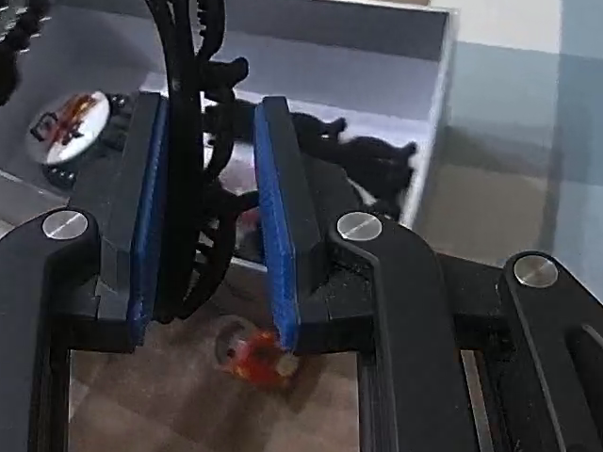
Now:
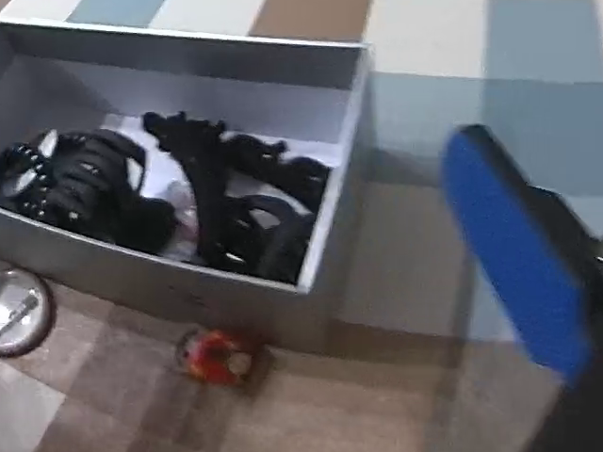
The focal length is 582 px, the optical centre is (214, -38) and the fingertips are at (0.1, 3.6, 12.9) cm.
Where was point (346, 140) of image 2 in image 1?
[433, 117]
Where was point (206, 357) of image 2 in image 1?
[251, 355]
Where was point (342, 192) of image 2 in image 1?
[427, 174]
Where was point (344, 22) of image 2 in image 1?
out of view
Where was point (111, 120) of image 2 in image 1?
[152, 80]
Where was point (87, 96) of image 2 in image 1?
[127, 53]
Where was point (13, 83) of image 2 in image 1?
[50, 36]
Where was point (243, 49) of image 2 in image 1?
[312, 7]
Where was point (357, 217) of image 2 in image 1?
[430, 202]
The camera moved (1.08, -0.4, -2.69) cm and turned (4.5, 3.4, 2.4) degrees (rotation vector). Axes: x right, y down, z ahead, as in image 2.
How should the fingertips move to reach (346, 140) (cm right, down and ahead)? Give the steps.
Same point in image 1: (433, 117)
Lens distortion: too large to triangulate
Estimated depth ≈ 17.1 cm
Right of the camera ≈ 4.1 cm
Down from the camera ≈ 5.5 cm
From the fingertips = (right, down, depth) - fingertips = (4.1, 5.5, 17.1) - (0.1, 3.6, 12.9) = (4.0, 1.9, 4.2) cm
Is that point where the fingertips would close? no
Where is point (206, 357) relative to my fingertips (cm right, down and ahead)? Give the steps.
Same point in image 1: (251, 355)
Lens distortion: large, but it mostly cancels out here
With the camera's turn undone = (251, 355) rotated by (-4.5, -3.4, -2.4) degrees = (236, 423)
Shift in y = 423 - 357 = 66 px
Pixels from centre = 423 - (-38) = 461 px
Depth = (focal length * move down - pixels from centre * move ahead) / shift = (582 * (-0.4) - 461 * (-2.69)) / 66 = (-232.8 - (-1240.09)) / 66 = 1007.29 / 66 = 15.3 cm
Right of the camera ≈ -0.2 cm
Down from the camera ≈ 12.5 cm
From the fingertips = (right, down, depth) - fingertips = (-0.2, 12.5, 15.3) - (0.1, 3.6, 12.9) = (-0.3, 8.9, 2.4) cm
Is that point where the fingertips would close? no
